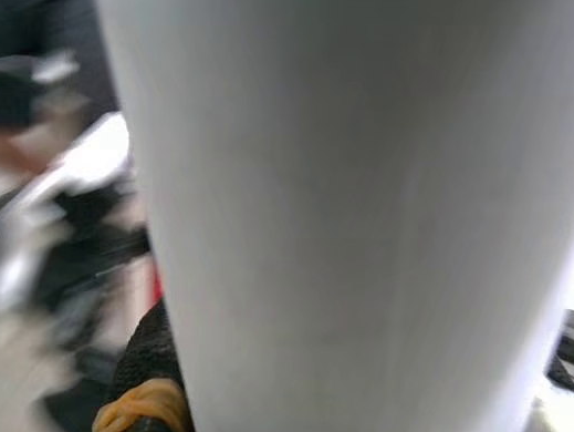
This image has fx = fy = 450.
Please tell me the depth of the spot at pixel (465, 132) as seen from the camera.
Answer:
Roughly 1.8 inches.
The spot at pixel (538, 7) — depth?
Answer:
Roughly 1.8 inches.
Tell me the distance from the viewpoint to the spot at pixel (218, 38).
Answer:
Roughly 1.8 inches.
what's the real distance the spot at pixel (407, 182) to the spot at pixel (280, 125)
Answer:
Roughly 0.6 inches.
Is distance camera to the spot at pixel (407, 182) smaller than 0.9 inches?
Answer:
No.
